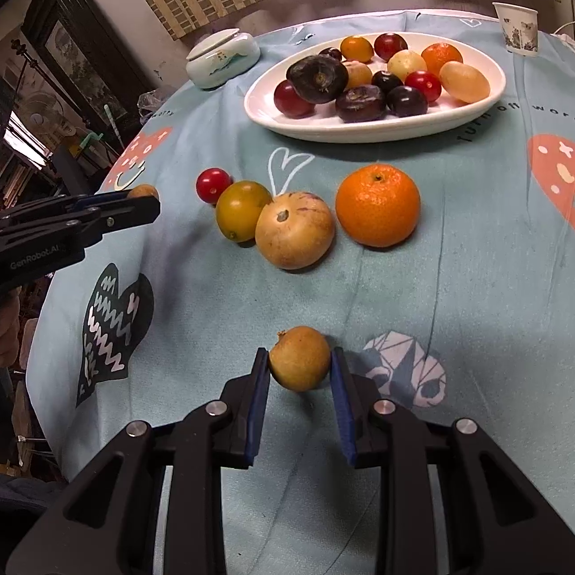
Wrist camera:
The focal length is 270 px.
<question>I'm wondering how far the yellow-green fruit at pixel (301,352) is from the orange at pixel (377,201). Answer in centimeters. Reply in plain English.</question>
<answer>Straight-line distance, the orange at pixel (377,201) to the yellow-green fruit at pixel (301,352): 7.6 cm.</answer>
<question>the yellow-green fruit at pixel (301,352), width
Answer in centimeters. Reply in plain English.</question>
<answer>A grasp on the yellow-green fruit at pixel (301,352) requires a jaw opening of about 2.5 cm.</answer>
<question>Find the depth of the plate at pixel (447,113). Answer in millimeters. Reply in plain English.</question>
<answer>From the viewpoint of this photo, the plate at pixel (447,113) is 123 mm away.</answer>
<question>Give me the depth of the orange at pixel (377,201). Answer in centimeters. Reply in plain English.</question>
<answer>The estimated depth of the orange at pixel (377,201) from the camera is 12.1 cm.</answer>
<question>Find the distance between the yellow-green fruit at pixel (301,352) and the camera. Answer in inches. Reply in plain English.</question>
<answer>From the lens, the yellow-green fruit at pixel (301,352) is about 4.2 in away.</answer>
